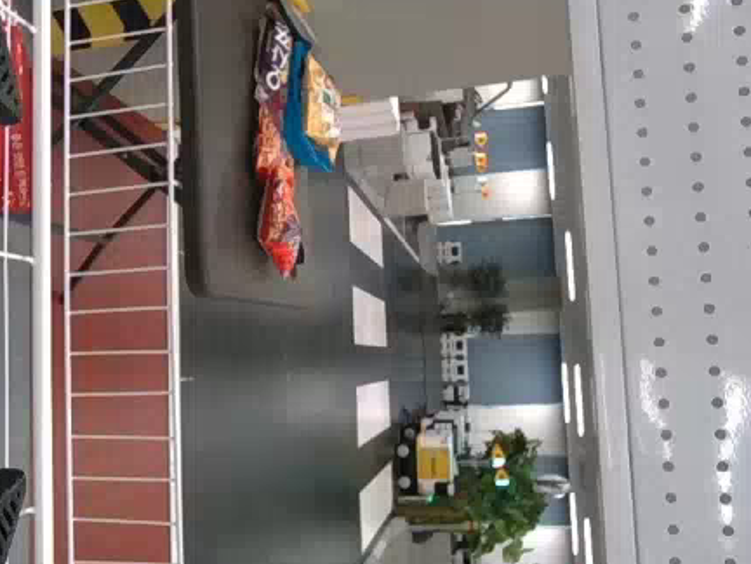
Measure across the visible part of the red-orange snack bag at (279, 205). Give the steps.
True span ≈ 22.3 cm
Opposite edges: (279, 166), (279, 272)
Span in pixels = 272 − 166 = 106 px
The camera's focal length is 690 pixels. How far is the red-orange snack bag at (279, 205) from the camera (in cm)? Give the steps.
Distance = focal length × true span ÷ span in pixels = 690 × 22.3 ÷ 106 = 145.2 cm
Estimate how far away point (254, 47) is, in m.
1.48
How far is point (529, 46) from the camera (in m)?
2.04
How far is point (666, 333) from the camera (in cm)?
35.0
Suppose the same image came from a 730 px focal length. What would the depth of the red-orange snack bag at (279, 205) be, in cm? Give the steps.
Distance = focal length × true span ÷ span in pixels = 730 × 22.3 ÷ 106 = 153.6 cm
